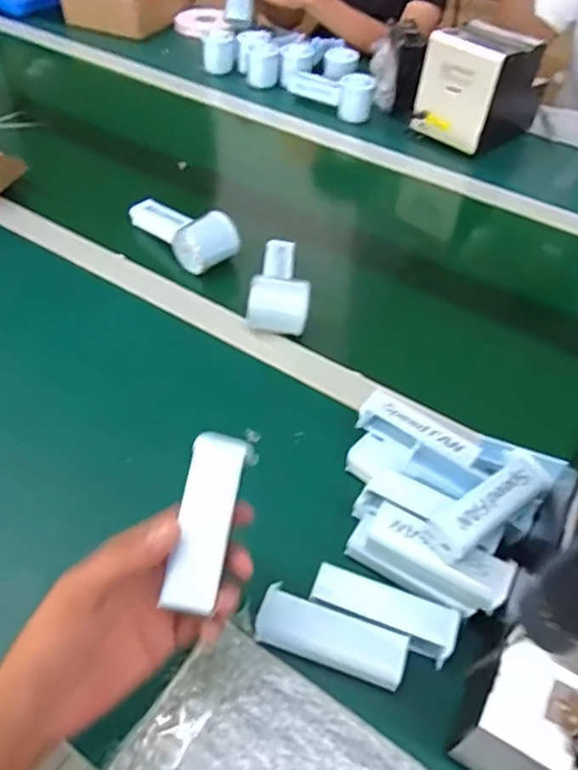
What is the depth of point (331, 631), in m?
0.405
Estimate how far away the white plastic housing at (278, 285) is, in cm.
66.6
